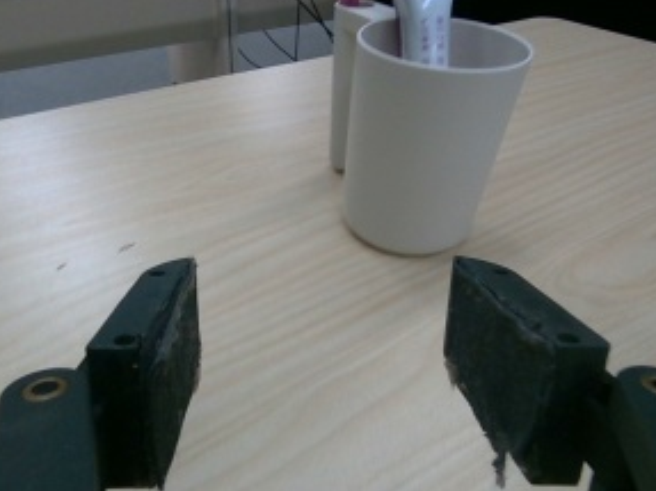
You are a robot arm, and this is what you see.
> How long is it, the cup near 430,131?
approx. 11.6 cm
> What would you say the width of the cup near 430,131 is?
approx. 6.9 cm
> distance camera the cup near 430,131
approx. 20.5 cm
